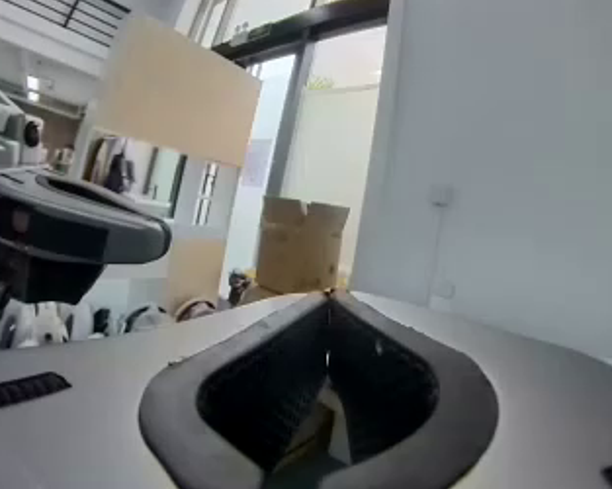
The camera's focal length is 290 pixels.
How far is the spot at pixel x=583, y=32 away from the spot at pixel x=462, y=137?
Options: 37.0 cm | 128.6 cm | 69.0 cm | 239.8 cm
69.0 cm

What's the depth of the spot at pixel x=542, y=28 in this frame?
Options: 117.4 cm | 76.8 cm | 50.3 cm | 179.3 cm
76.8 cm

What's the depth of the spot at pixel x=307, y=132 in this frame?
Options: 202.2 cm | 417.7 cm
202.2 cm

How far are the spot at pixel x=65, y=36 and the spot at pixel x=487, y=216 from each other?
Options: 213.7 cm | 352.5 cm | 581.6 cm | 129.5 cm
581.6 cm

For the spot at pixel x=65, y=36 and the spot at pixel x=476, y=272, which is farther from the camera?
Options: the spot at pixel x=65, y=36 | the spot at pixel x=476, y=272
the spot at pixel x=65, y=36

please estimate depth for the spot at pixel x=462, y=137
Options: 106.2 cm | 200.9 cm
106.2 cm

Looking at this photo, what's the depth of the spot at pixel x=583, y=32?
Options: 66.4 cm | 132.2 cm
66.4 cm

